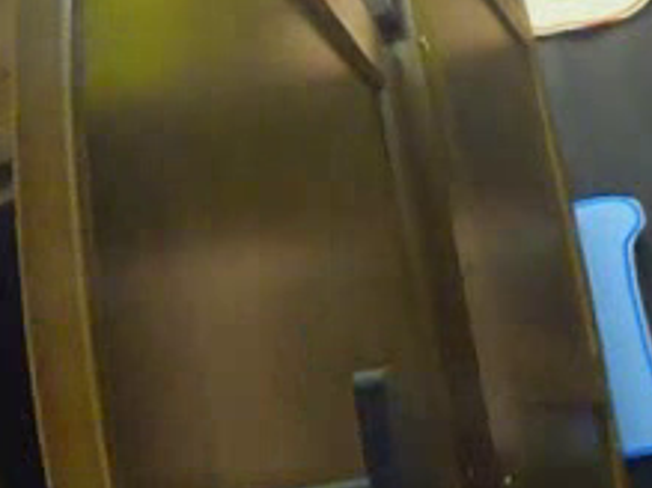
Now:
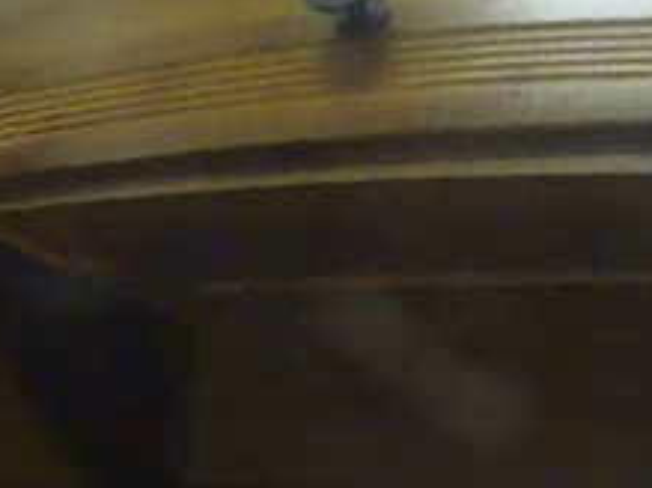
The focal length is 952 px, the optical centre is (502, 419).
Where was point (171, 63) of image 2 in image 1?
out of view
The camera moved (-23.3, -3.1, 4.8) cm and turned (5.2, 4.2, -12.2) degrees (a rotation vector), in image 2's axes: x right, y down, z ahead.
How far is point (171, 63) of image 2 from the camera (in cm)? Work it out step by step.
Same point in image 1: out of view, so can't triangulate
Estimated depth ≈ 42.5 cm
